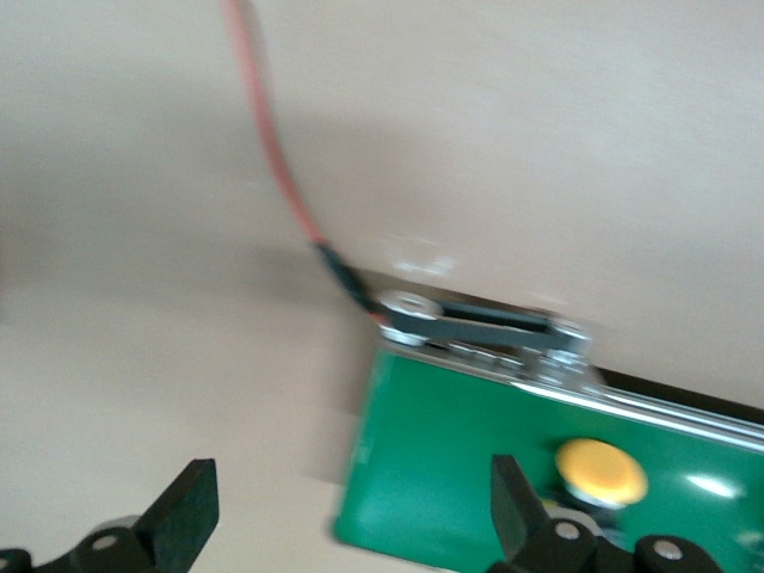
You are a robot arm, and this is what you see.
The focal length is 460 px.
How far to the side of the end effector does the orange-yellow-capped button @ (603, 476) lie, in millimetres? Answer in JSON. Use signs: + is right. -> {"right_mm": 132}
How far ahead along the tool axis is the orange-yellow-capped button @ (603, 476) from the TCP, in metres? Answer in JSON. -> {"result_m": 0.088}
